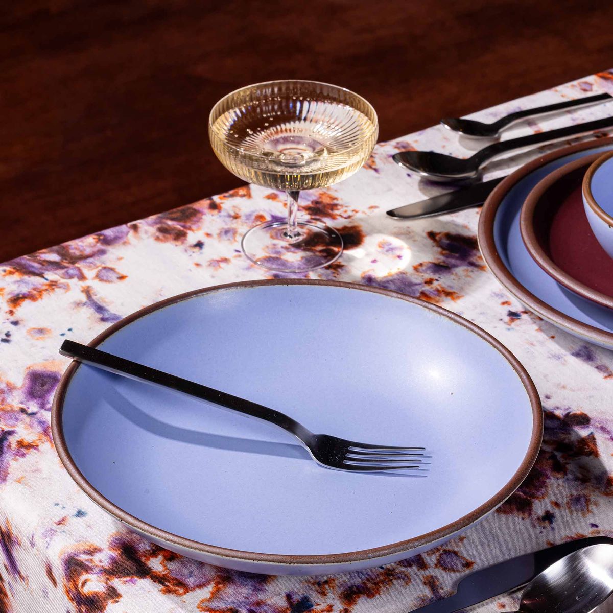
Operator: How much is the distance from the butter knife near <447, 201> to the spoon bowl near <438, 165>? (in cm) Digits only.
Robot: 4
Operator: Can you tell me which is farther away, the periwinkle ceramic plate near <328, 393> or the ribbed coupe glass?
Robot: ribbed coupe glass
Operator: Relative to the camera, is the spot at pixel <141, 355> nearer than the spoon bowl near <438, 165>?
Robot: Yes.
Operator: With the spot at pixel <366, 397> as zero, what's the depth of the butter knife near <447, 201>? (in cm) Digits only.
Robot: 17
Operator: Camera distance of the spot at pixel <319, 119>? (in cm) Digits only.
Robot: 87
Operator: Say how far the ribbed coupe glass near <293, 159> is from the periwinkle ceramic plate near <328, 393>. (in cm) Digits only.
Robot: 22
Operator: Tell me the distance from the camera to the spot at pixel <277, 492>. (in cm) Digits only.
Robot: 63
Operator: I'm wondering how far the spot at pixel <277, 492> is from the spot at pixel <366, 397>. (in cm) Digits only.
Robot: 8
